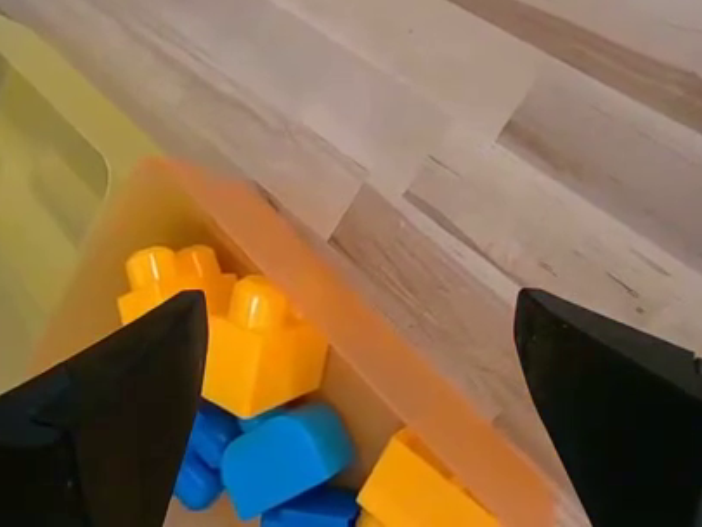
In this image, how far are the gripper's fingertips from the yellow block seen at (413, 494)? ~16.4 centimetres
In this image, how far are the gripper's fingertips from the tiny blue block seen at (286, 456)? ~18.2 centimetres
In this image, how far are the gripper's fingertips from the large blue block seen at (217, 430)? ~22.6 centimetres
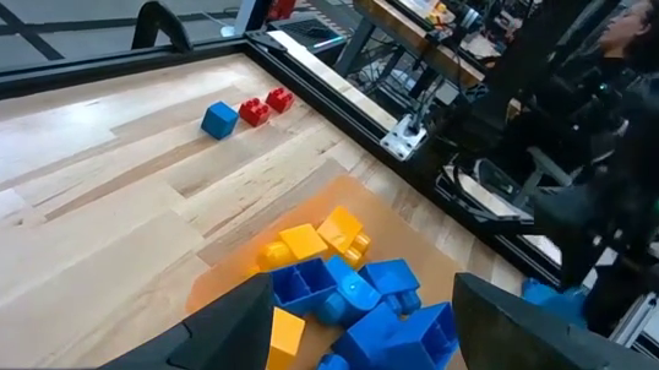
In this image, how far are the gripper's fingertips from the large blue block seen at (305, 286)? ~22.0 centimetres
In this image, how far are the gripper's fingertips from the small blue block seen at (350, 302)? ~27.1 centimetres
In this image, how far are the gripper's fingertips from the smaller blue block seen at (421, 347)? ~21.2 centimetres
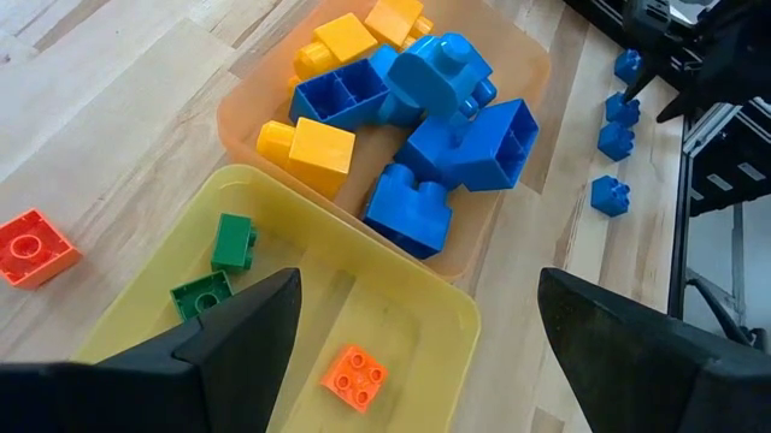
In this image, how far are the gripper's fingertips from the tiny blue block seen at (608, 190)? ~36.9 centimetres
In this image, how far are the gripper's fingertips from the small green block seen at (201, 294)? ~17.6 centimetres
